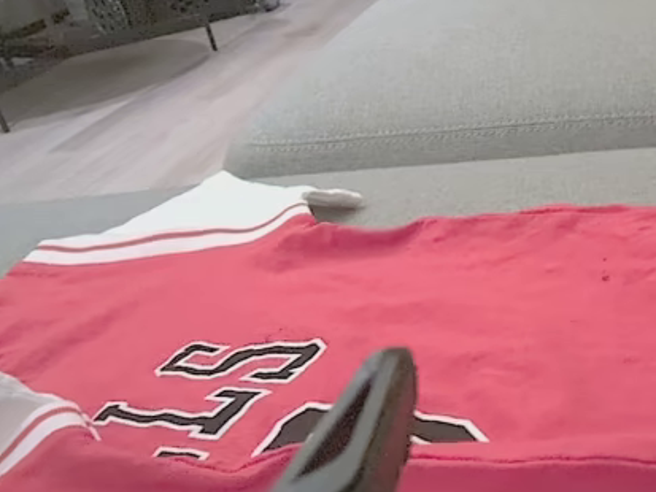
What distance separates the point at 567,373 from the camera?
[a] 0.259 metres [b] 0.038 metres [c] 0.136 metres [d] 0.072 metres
[a]
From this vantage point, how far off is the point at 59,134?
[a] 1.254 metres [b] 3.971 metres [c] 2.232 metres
[c]
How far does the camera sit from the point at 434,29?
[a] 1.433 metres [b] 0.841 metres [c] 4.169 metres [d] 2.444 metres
[b]
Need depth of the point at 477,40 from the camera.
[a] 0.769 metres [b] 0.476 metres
[a]
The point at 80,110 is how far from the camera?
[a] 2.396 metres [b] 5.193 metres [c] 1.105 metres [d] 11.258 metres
[a]
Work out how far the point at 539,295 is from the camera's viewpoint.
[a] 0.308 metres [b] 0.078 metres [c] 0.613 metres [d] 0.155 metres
[a]
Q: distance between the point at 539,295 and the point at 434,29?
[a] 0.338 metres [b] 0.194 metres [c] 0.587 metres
[c]
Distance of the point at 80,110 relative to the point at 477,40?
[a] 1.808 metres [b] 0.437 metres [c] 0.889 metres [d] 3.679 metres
[a]
